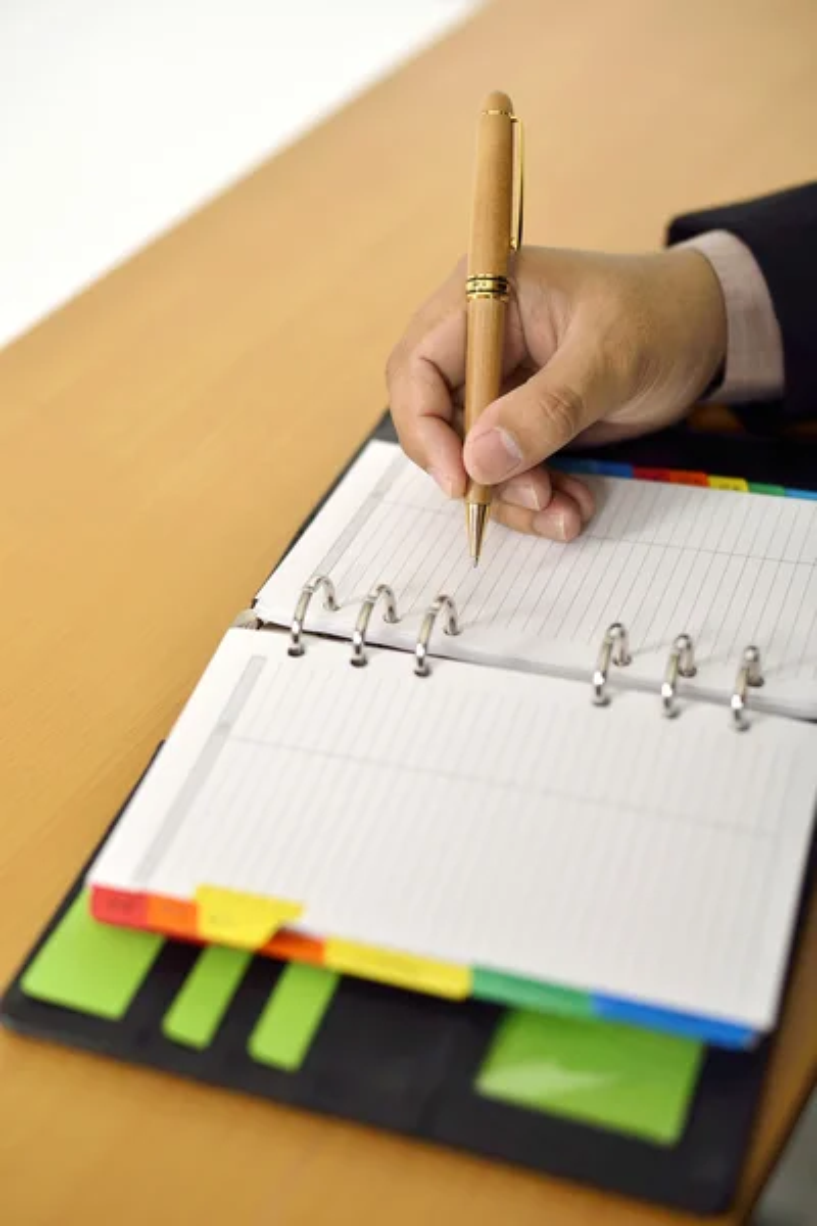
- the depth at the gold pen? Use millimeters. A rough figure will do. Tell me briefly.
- 629 mm.
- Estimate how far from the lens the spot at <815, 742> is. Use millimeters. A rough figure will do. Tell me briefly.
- 541 mm from the camera.
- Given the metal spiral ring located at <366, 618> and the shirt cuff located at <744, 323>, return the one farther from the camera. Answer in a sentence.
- The shirt cuff is deeper.
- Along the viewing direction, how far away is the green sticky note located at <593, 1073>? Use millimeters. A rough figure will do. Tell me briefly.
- Estimated at 491 mm.
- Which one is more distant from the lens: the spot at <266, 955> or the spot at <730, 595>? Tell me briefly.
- Looks like the spot at <730, 595>.
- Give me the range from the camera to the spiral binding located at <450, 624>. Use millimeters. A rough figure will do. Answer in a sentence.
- It's 583 mm away.
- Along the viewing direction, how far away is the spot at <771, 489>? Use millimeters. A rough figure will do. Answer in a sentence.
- The spot at <771, 489> sits about 646 mm away.
